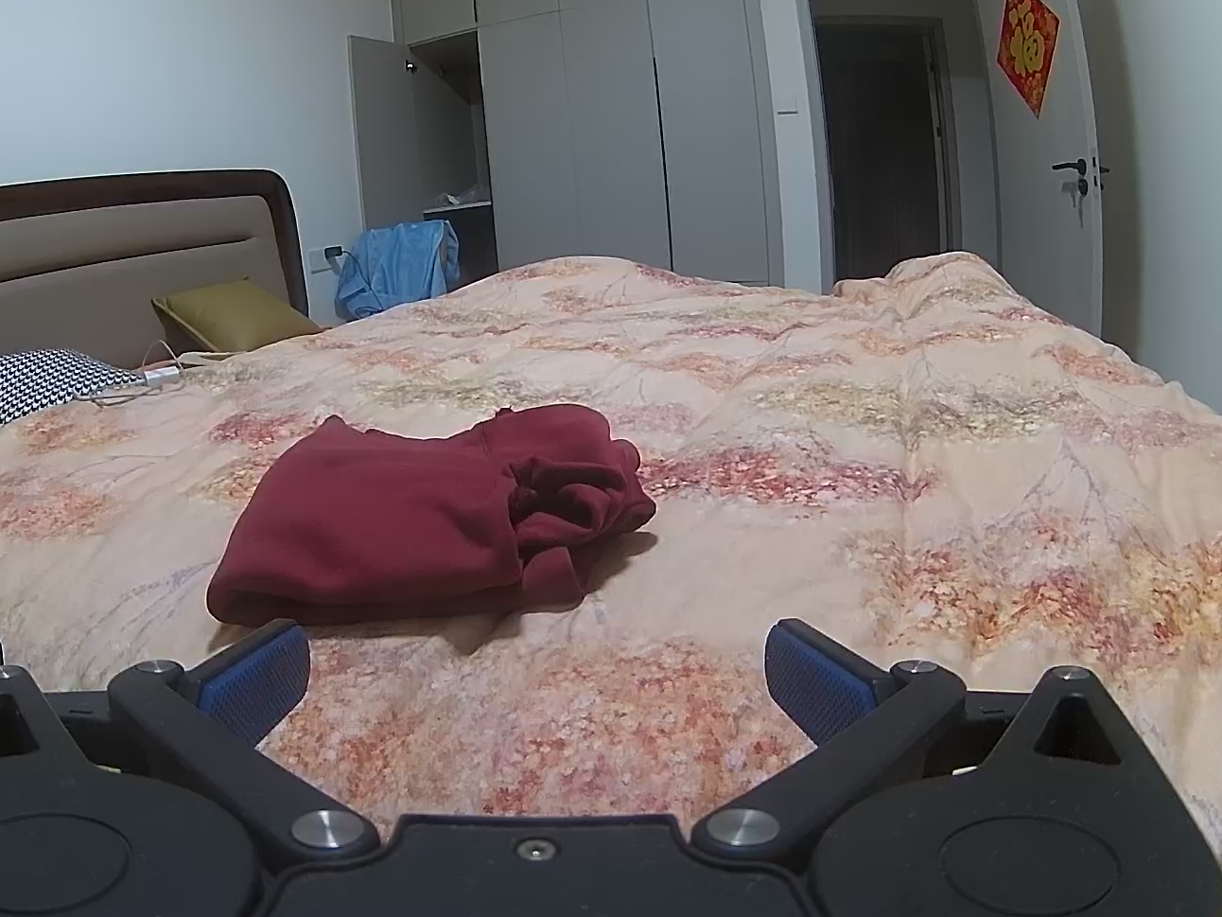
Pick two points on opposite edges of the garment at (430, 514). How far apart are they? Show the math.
Real span ~ 25.1 cm
Edges: (235, 524), (653, 503)
Span in the image = sqrt((653 - 235)**2 + (524 - 503)**2) = 419 px
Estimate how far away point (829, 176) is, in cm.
267.1
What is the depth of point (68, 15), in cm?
154.5
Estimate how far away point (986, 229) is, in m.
3.276
